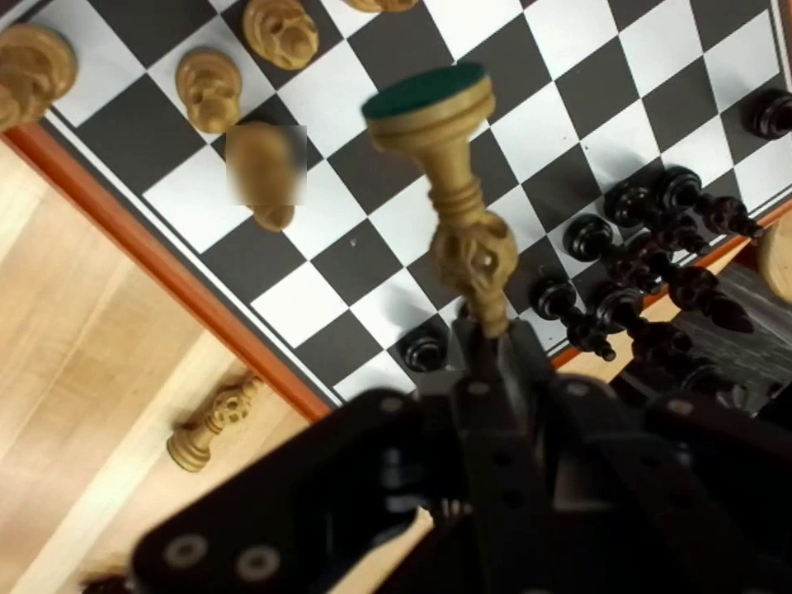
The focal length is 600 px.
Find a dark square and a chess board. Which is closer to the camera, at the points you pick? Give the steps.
Dark square: at (138, 133), depth ≈ 27.2 cm
Chess board: at (629, 77), depth ≈ 32.5 cm
Depths: 27.2 < 32.5
Closer to the camera: dark square
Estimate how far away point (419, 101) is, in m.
0.129
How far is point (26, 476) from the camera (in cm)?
36.6
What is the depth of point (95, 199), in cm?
28.5
